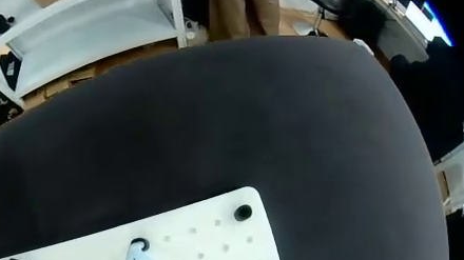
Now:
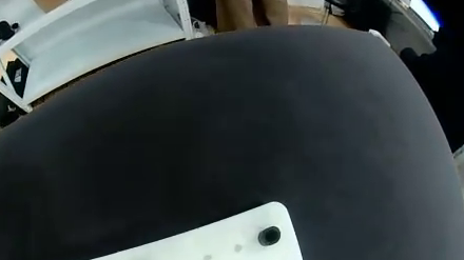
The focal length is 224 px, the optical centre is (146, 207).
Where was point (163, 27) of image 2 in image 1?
[156, 26]
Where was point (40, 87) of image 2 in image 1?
[32, 81]
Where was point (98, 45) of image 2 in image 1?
[91, 41]
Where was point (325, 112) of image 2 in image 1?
[297, 113]
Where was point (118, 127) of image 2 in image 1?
[118, 123]
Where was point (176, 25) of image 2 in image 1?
[169, 24]
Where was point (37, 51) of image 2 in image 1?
[30, 44]
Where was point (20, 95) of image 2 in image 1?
[12, 88]
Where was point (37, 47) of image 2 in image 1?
[31, 41]
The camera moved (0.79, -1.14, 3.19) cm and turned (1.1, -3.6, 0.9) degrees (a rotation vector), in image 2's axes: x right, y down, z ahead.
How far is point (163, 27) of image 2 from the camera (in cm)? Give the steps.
Same point in image 1: (156, 26)
Lens distortion: too large to triangulate
Depth by eye ≈ 99.5 cm
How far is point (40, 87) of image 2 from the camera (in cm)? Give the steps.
Same point in image 1: (32, 81)
Lens distortion: too large to triangulate
Depth by eye ≈ 114.8 cm
